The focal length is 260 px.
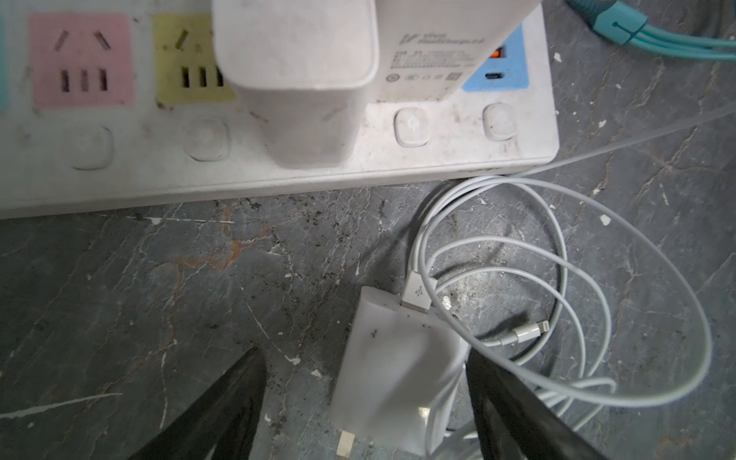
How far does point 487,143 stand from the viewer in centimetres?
11.7

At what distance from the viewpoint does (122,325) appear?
4.77 inches

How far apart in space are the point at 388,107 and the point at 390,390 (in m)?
0.113

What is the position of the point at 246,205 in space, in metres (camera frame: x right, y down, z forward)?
(-0.062, -0.006, 0.131)

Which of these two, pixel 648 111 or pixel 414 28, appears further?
pixel 648 111

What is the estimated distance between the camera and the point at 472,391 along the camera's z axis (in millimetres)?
92

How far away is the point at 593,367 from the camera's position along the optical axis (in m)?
0.150

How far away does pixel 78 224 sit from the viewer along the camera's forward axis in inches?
4.76

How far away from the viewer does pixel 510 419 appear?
0.067 metres

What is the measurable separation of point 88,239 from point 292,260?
0.094 meters

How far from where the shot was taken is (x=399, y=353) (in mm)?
108

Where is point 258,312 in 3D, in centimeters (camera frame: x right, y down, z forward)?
(-5.5, 4.4, 12.9)

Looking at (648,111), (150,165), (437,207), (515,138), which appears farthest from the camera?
(648,111)

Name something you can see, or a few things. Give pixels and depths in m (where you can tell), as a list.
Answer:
- white plug [394,374]: 0.108 m
- white power strip [438,159]: 0.114 m
- coiled white cable [564,267]

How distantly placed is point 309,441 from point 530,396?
113 millimetres

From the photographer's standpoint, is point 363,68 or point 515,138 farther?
point 515,138

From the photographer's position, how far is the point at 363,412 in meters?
0.109

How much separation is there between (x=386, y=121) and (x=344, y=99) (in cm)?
5.9
